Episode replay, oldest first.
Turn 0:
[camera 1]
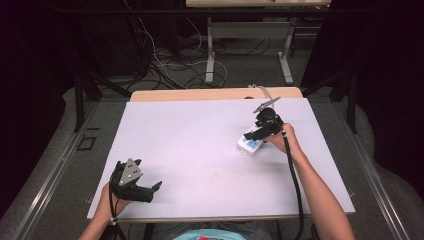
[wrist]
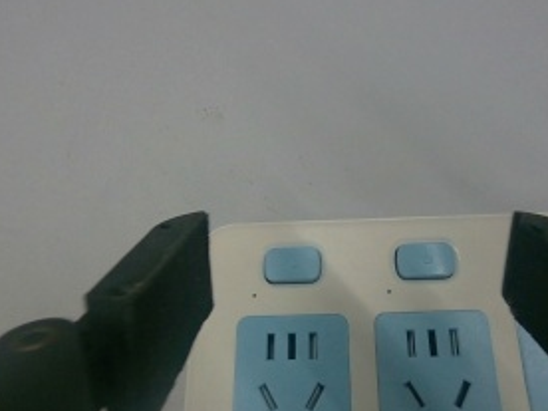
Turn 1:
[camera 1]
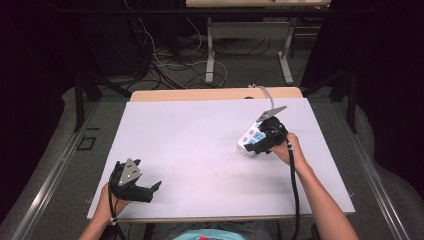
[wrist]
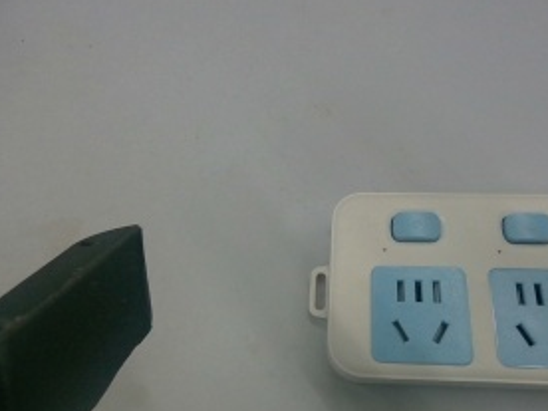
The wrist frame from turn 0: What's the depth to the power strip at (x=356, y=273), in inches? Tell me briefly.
I'd say 5.3 inches.
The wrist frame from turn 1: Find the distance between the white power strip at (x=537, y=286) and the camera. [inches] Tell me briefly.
5.7 inches, roughly.
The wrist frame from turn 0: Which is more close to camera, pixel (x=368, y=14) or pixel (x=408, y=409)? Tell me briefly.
Pixel (x=408, y=409) is nearer the lens.
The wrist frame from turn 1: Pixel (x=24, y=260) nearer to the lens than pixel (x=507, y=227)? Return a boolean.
false
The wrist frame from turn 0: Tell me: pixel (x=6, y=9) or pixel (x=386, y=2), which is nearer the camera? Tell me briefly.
Pixel (x=386, y=2) is closest.
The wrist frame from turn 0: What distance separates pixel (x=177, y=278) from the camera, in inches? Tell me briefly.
The depth is 3.2 inches.
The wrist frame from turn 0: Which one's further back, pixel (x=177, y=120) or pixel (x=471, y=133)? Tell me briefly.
Looks like pixel (x=177, y=120).
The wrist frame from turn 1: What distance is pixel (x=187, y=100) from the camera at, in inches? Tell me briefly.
Looks like 9.6 inches.
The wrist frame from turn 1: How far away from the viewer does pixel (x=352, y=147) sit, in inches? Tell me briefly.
Pixel (x=352, y=147) sits about 8.5 inches away.
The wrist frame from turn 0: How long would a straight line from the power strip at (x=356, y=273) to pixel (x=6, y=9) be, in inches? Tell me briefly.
~9.4 inches
